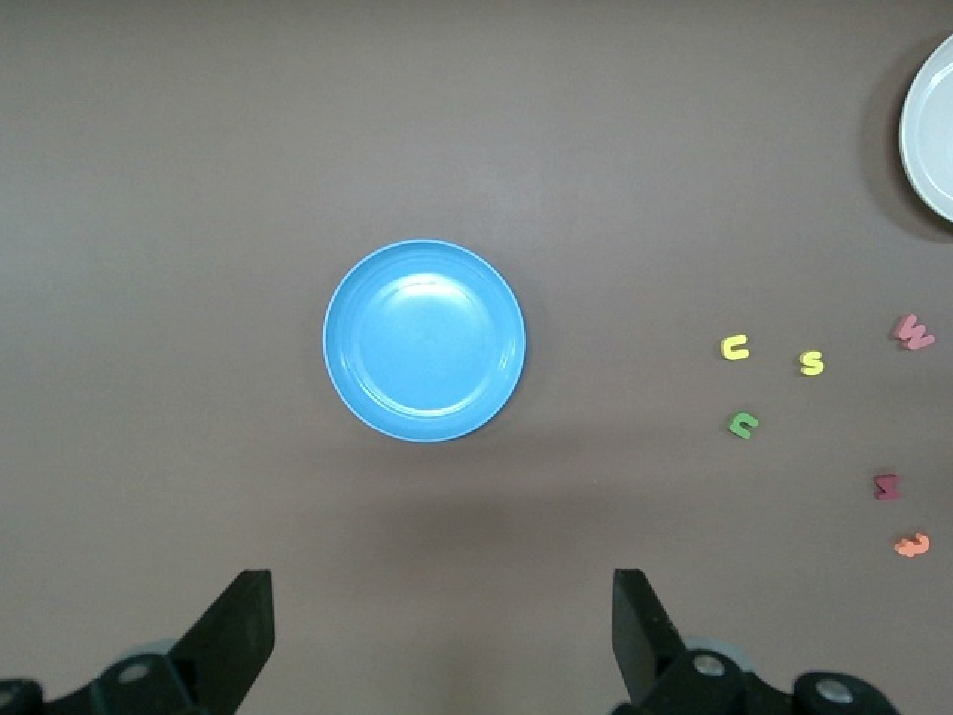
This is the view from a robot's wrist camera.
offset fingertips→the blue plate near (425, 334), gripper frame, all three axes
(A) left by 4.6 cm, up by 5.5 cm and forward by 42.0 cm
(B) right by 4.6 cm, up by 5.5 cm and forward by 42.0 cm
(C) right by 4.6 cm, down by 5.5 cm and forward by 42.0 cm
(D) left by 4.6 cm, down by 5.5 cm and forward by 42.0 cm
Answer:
(A)
